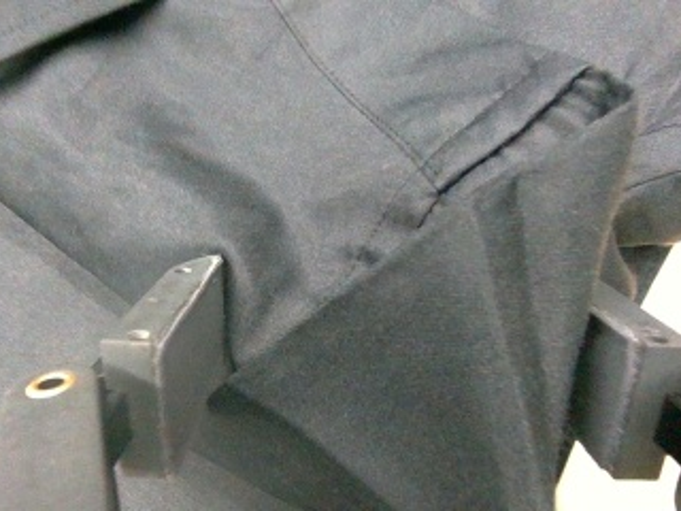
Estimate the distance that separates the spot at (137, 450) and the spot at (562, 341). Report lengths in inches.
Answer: 2.6 inches
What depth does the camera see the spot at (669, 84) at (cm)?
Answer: 8.9 centimeters
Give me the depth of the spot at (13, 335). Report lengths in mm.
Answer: 110 millimeters
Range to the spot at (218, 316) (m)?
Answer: 0.088 meters
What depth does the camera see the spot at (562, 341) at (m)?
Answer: 0.074 meters
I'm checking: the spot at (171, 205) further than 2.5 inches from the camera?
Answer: yes
